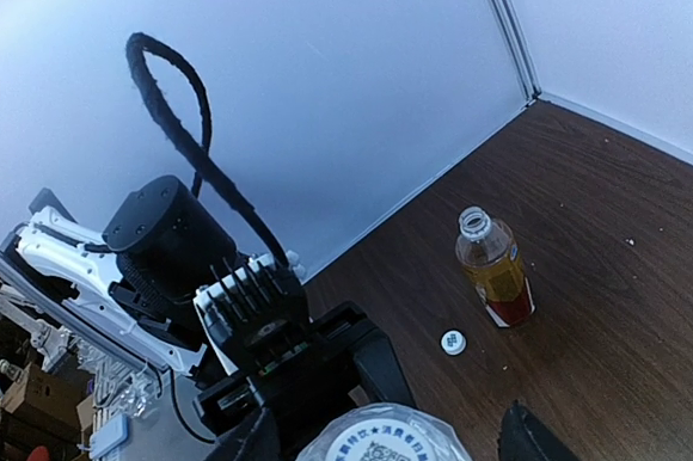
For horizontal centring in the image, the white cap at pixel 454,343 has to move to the left.
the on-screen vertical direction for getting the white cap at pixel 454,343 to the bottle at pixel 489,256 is up
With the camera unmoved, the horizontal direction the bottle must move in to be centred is left.
